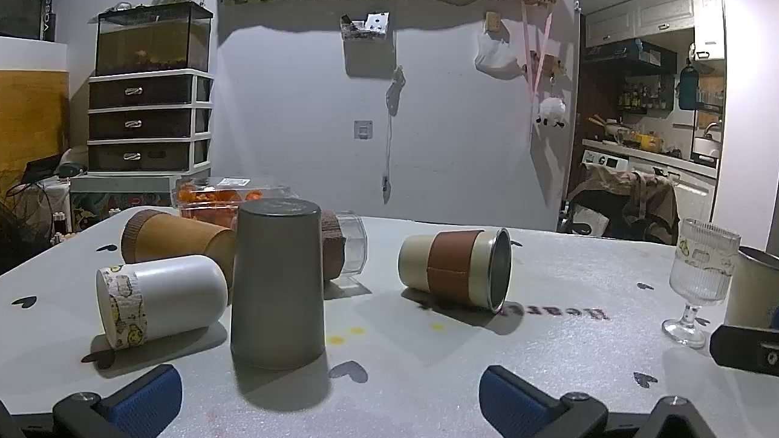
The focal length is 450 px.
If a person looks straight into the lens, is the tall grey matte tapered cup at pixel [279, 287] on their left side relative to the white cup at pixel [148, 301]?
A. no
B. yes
B.
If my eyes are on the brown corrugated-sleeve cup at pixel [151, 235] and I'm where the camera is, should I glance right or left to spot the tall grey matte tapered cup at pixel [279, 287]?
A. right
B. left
A.
